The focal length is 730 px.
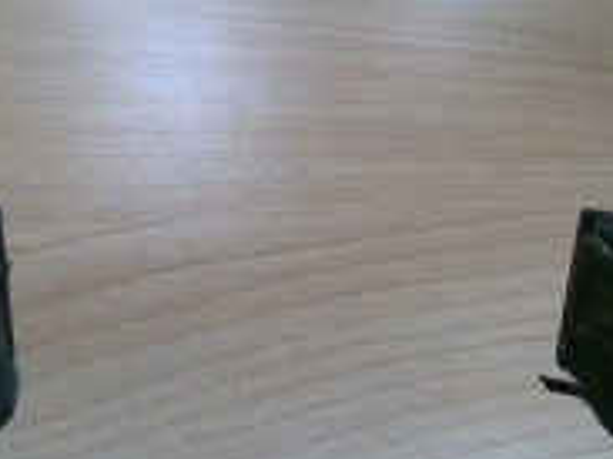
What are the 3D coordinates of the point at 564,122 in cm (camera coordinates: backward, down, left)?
(-24.7, -3.4, -8.2)

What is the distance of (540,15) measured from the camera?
297mm

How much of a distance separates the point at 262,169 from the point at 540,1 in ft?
0.57

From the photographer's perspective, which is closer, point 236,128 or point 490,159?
point 236,128

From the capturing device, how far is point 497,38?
0.903ft

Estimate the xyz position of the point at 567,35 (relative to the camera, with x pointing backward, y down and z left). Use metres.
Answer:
(-0.292, -0.074, -0.098)

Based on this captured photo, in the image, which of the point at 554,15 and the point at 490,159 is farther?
the point at 554,15

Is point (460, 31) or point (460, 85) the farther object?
point (460, 31)

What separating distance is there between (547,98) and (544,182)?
4.6 centimetres

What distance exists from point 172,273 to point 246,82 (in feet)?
0.26

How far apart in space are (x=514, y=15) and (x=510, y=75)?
1.75 inches

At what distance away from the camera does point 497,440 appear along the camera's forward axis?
154 mm

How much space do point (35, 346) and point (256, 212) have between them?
6.5cm

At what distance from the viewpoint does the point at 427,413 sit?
153 millimetres

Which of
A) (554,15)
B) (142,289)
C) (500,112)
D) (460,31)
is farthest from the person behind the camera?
(554,15)

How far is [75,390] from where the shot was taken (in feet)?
0.44

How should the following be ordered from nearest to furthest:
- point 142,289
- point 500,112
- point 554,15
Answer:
1. point 142,289
2. point 500,112
3. point 554,15

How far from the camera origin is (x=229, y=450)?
5.30 inches

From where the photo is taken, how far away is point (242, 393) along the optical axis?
0.471ft

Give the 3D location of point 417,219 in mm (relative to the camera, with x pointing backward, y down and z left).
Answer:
(-194, -3, -28)

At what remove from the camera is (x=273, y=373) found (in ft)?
0.49

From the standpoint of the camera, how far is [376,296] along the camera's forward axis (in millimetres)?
172

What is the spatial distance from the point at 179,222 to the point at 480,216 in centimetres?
8.3
